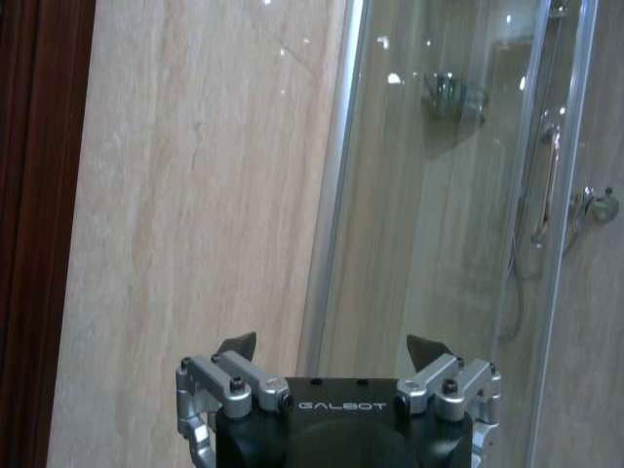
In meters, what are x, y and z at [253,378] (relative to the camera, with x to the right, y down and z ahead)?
(-0.025, 0.043, 0.129)

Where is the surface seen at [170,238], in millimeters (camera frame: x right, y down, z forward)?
(-189, -1, 414)

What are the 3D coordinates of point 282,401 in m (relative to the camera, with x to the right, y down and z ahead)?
(-0.012, 0.047, 0.122)

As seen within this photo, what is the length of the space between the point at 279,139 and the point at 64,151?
32.6cm

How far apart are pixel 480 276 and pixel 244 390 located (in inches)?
21.20

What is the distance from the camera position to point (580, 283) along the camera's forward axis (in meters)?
1.062

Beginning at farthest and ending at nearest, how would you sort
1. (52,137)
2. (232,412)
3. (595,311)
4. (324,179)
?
(595,311) > (324,179) > (52,137) > (232,412)

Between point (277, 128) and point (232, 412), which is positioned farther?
point (277, 128)

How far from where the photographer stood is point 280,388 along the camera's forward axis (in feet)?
0.405

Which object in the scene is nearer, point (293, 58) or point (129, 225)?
point (129, 225)

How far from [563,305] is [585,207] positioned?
0.259m

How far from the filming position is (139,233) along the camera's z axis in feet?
1.250

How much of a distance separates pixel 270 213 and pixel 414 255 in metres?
0.284

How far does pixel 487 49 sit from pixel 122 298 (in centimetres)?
66.1

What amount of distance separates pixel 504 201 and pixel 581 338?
2.657 ft

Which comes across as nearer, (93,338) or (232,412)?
(232,412)

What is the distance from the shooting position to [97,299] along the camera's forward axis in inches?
13.82

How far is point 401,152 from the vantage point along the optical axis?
0.641 metres

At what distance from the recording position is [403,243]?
0.628 meters

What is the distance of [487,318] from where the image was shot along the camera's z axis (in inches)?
21.40

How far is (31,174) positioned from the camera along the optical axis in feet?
0.933

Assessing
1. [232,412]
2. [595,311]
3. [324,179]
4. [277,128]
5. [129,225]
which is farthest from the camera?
[595,311]

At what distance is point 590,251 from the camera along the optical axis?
3.482ft
